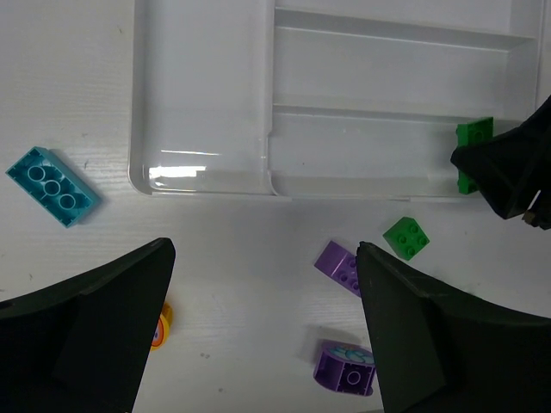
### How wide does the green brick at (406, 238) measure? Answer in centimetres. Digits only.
3.4

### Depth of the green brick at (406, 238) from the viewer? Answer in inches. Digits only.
13.3

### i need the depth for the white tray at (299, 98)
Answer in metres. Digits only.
0.320

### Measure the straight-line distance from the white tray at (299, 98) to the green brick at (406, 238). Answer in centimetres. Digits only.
17.4

